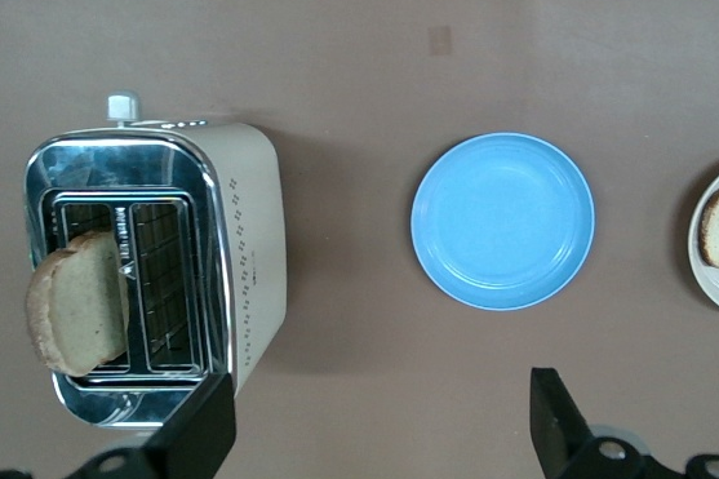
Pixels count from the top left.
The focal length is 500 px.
**Question:** To line the upright slice @ (79,309) up vertically with the toaster @ (245,239) in the picture, must the upright slice @ (79,309) slide to the right?
**Answer:** yes

**Question:** The arm nudges the upright slice @ (79,309) directly toward the toaster @ (245,239). In which image direction does the upright slice @ (79,309) move, left or right?
**Answer:** right

